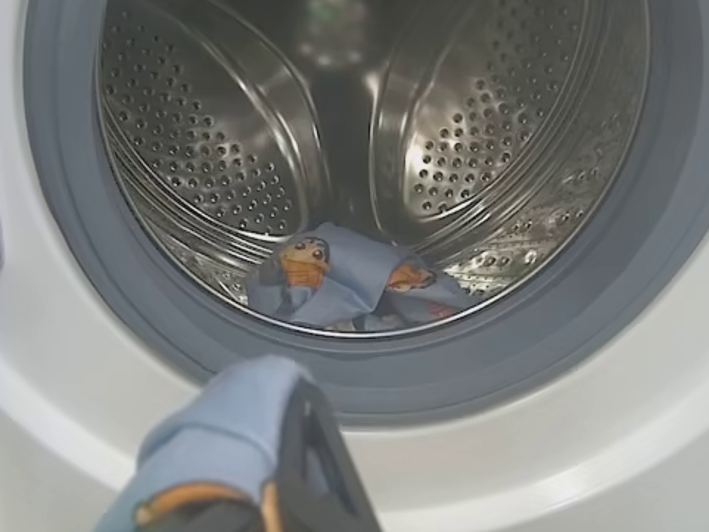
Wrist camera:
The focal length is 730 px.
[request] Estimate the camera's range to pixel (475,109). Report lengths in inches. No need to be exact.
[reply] 28 inches
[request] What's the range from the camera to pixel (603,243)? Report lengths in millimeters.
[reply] 422 millimeters
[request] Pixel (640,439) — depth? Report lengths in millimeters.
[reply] 428 millimeters
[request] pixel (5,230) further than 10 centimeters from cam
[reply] Yes
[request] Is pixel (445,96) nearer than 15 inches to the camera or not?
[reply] No
